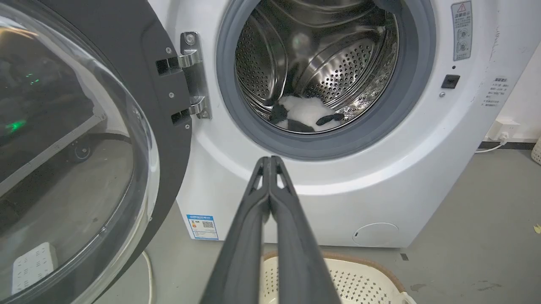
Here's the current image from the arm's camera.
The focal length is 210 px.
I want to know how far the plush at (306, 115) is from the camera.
Looking through the camera, the plush at (306, 115) is about 56.3 centimetres away.
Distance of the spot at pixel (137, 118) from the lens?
The spot at pixel (137, 118) has a depth from the camera of 20.8 centimetres.
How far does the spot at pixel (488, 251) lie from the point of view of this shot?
The spot at pixel (488, 251) is at a depth of 60.8 centimetres.
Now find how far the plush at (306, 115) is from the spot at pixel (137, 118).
Measured point to point, the spot at pixel (137, 118) and the plush at (306, 115) are 43.0 centimetres apart.
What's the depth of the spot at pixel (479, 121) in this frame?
Seen from the camera, the spot at pixel (479, 121) lies at a depth of 35.6 centimetres.
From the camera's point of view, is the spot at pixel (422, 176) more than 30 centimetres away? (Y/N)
Y
